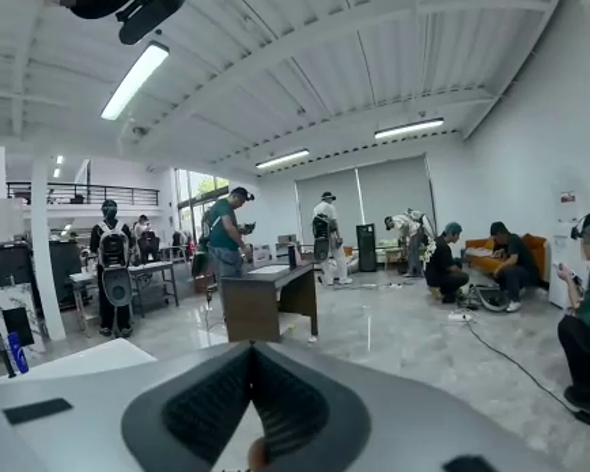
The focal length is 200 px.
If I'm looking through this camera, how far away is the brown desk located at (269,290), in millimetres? 1307 millimetres.
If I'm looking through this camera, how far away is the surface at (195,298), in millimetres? 3538 millimetres.
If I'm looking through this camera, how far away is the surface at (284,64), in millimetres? 1970 millimetres.
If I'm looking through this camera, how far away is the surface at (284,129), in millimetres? 3604 millimetres.
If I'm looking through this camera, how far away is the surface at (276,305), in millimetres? 1302 millimetres.
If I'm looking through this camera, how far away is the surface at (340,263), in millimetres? 3923 millimetres.
